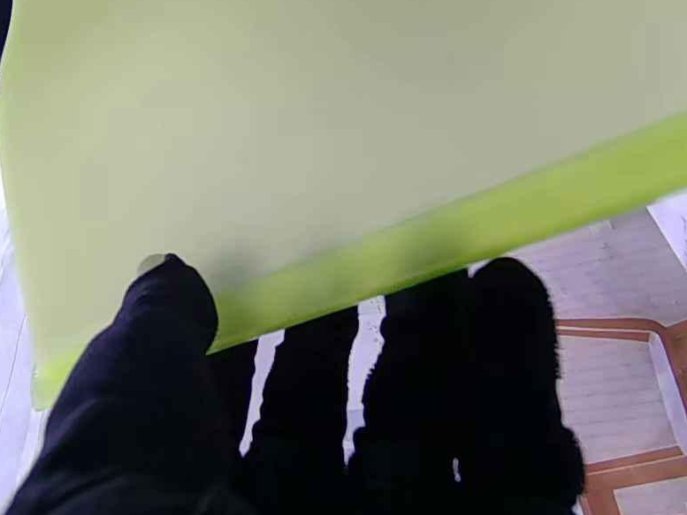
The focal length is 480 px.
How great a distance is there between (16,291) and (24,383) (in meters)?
0.166

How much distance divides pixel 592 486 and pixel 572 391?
3.75 inches

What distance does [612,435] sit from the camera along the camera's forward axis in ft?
1.768

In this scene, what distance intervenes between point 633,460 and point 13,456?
71.2 centimetres

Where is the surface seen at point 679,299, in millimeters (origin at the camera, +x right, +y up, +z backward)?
(357, -46, -580)

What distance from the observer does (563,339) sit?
1.943 feet

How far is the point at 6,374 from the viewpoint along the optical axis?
2.017ft

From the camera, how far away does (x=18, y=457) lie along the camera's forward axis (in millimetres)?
550

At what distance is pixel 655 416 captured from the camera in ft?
1.770

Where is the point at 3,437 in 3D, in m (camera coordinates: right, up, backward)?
(-0.448, -0.239, -0.568)

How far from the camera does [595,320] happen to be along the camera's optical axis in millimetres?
594

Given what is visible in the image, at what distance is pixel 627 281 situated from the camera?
0.603 m

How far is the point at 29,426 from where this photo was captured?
571 mm

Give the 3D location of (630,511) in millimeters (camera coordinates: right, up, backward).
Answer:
(275, -247, -504)

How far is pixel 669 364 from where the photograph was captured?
55.7 cm

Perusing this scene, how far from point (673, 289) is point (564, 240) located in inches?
4.67

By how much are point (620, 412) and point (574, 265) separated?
0.172 metres
